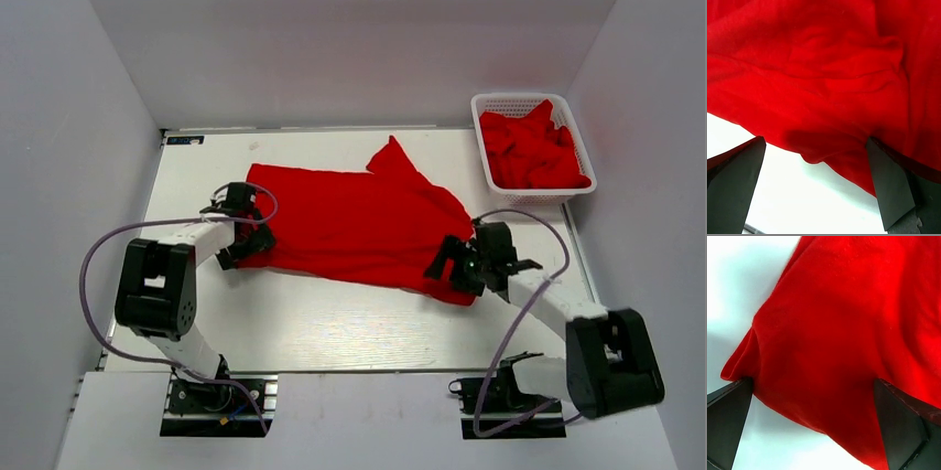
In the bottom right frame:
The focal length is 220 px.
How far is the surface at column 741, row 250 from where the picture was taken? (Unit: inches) Around 4.5 inches.
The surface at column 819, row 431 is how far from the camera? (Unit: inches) 6.0 inches or so.
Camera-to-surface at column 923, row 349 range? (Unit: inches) About 5.4 inches from the camera.
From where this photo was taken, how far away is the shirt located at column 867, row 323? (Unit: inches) Roughly 5.2 inches from the viewpoint.
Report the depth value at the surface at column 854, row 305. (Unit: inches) I'd estimate 5.0 inches.
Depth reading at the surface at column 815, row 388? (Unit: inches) Approximately 5.6 inches.
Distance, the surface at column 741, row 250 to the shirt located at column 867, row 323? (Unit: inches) Estimated: 3.2 inches.
